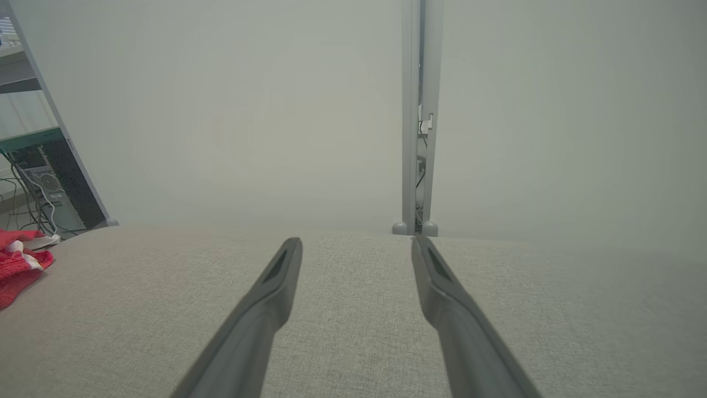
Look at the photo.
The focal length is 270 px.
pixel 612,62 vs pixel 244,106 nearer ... Pixel 612,62.
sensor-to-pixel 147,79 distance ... 65.6 cm.
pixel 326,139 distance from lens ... 64.2 cm.
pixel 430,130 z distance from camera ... 59.7 cm.
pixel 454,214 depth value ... 66.8 cm.
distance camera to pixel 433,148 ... 61.1 cm.
